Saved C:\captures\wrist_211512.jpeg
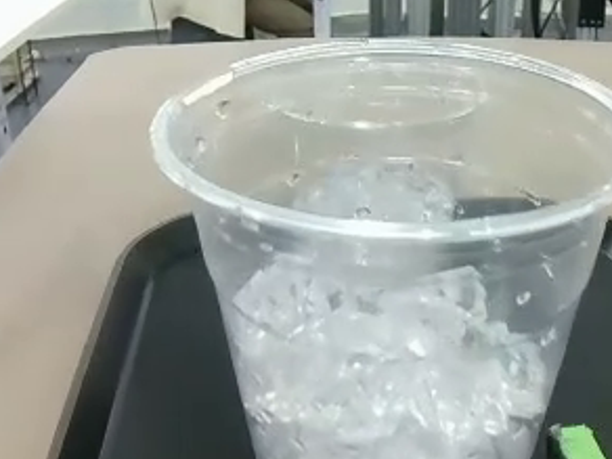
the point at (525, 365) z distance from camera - 5.3 inches
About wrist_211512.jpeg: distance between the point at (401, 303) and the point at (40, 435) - 8.5 inches
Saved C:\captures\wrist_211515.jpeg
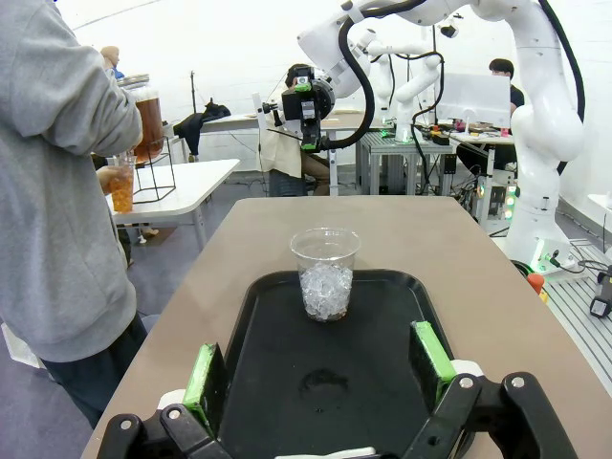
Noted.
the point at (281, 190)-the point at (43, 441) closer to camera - the point at (43, 441)
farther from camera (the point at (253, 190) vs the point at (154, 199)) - the point at (253, 190)
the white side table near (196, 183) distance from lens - 42.1 inches
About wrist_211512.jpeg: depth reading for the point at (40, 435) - 11.1 inches
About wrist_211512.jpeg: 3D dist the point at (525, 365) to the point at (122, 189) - 14.7 inches
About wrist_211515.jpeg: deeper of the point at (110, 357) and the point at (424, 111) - the point at (424, 111)
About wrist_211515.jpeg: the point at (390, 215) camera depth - 30.8 inches
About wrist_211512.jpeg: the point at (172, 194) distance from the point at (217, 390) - 7.4 inches
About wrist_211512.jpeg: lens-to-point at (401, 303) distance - 4.6 inches
